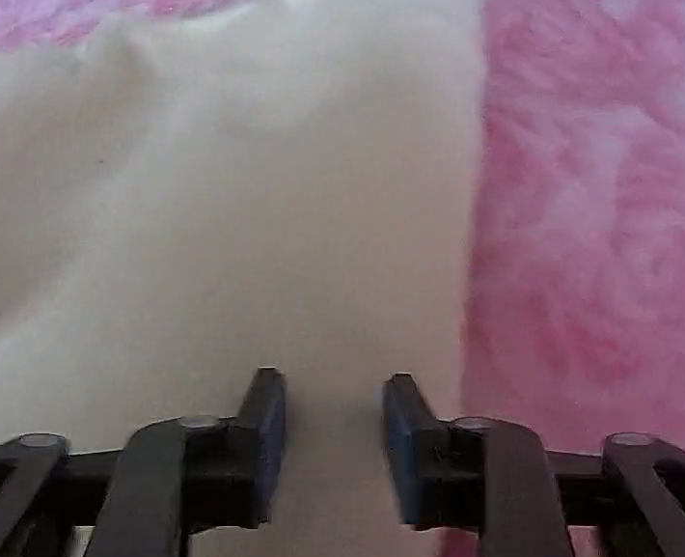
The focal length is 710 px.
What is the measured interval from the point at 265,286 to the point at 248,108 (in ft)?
0.23

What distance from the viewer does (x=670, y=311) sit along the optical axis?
21.3 cm

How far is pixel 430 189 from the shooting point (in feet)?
0.70

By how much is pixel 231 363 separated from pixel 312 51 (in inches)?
5.38

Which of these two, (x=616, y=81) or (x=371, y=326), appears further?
(x=616, y=81)

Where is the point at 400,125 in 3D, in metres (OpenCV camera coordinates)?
(0.019, -0.049, 0.228)

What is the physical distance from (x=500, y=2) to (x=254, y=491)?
324mm

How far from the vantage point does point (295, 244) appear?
18.8 centimetres

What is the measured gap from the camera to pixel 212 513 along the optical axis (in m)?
0.10

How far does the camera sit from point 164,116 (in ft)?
0.74

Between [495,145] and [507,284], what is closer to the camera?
[507,284]

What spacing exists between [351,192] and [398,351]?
0.06 meters

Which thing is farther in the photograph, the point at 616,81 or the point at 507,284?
the point at 616,81

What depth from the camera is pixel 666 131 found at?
0.866 ft

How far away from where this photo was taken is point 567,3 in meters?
0.34

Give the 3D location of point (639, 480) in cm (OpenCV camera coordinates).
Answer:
(3.7, 2.5, 8.2)

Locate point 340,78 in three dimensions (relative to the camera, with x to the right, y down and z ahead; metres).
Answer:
(-0.001, -0.069, 0.243)

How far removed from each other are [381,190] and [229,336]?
69mm

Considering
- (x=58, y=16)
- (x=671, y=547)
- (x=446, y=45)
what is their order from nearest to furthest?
(x=671, y=547)
(x=446, y=45)
(x=58, y=16)

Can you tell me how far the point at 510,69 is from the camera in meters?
0.31

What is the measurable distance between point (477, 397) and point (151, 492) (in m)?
0.14

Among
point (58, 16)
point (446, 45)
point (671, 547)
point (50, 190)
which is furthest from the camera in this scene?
point (58, 16)

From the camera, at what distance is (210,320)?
0.563 feet
